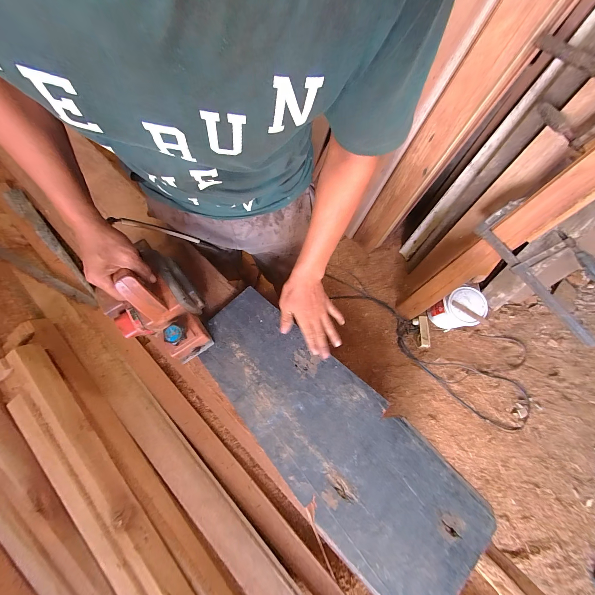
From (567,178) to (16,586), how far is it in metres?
1.600

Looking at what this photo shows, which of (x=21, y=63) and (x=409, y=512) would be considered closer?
(x=21, y=63)

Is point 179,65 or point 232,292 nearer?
point 179,65

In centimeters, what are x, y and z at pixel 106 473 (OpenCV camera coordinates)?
(-38.5, 35.4, 50.8)

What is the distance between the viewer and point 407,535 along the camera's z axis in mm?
478

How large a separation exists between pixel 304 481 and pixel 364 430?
153mm

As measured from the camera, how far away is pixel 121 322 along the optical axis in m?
0.459

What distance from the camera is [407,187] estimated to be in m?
1.144

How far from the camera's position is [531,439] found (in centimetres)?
120.3

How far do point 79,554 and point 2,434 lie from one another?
278 mm

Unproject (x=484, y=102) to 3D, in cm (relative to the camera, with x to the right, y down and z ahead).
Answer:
(67.0, -69.7, 90.2)

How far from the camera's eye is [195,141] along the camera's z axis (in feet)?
0.854

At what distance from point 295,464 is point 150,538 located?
0.323 metres

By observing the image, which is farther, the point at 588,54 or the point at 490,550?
the point at 588,54

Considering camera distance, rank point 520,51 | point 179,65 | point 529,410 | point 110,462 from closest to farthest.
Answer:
point 179,65 → point 110,462 → point 520,51 → point 529,410

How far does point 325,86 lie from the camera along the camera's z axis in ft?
0.727

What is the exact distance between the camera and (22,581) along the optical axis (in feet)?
1.546

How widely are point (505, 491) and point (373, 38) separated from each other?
1.670m

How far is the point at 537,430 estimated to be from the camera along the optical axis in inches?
47.78

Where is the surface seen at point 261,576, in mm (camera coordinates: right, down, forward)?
(-76, 595, 538)

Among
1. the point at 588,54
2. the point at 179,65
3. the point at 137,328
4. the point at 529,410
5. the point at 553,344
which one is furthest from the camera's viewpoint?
the point at 553,344

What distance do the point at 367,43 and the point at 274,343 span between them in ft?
1.589

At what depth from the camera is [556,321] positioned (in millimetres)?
1390
